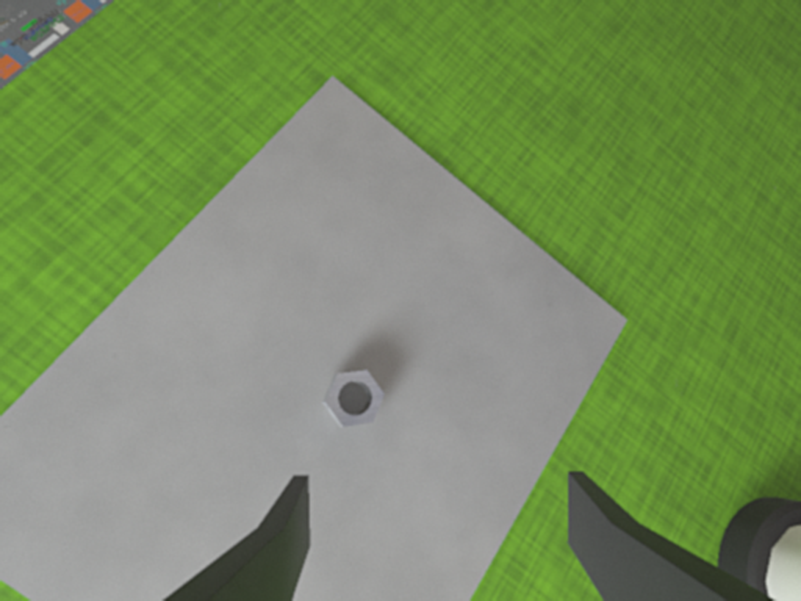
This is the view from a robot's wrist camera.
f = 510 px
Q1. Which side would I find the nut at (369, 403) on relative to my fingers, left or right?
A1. Left

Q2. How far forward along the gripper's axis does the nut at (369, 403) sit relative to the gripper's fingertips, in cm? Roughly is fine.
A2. 11 centimetres

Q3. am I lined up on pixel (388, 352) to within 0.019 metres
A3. No

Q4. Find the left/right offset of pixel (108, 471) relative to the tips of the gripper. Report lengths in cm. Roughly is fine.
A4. Left: 14 centimetres

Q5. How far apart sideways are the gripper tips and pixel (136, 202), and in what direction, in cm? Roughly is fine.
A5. Left: 14 centimetres

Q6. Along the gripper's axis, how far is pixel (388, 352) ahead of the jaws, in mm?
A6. 131 millimetres

